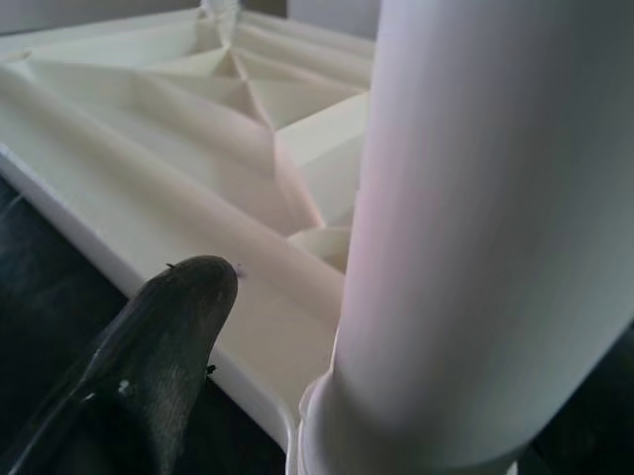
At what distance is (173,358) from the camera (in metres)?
0.066

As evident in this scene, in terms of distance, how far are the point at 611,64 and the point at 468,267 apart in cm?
2.6

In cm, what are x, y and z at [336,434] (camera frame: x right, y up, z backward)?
(0.4, -3.8, -7.4)

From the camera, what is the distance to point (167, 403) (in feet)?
0.207

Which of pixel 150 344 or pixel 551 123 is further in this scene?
pixel 150 344

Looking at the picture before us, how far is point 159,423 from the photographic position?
0.202ft

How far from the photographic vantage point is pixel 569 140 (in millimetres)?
43

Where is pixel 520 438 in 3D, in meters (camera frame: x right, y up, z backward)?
(0.032, -0.033, -0.063)

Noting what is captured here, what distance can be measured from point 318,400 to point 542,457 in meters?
0.041

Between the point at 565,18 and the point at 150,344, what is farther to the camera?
the point at 150,344

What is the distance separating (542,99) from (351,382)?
0.050m

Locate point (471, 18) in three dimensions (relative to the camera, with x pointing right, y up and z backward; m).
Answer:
(0.016, 0.022, -0.042)

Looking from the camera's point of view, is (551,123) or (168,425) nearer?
(551,123)

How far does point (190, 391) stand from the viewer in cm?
7.0

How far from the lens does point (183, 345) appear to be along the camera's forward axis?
0.069m

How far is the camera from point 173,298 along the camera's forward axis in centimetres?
7.3

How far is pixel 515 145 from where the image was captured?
0.045 meters

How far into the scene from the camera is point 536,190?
0.046 metres

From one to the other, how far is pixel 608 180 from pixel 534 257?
0.012 m
